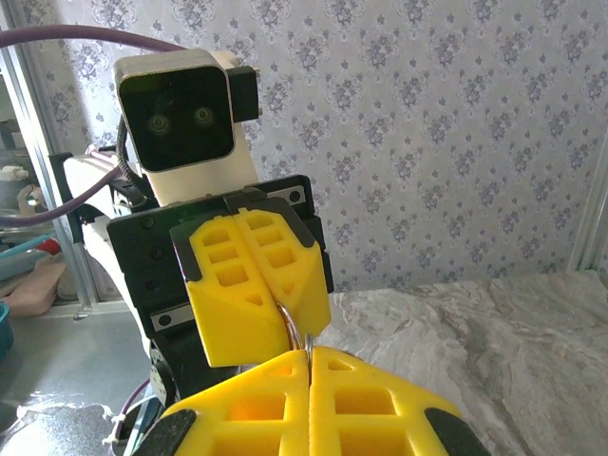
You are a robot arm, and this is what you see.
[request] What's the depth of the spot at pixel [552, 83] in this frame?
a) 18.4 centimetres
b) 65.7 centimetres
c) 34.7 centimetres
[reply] b
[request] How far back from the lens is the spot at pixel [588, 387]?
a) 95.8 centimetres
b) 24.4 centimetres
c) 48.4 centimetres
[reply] c
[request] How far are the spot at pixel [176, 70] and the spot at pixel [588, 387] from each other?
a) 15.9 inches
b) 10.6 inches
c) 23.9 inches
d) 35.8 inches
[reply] c
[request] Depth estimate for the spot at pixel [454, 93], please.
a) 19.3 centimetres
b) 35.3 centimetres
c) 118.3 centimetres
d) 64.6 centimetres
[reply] d
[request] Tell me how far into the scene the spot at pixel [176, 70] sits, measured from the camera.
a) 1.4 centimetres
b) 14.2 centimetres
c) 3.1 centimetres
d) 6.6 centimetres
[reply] b
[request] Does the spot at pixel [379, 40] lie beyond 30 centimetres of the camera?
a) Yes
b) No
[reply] a
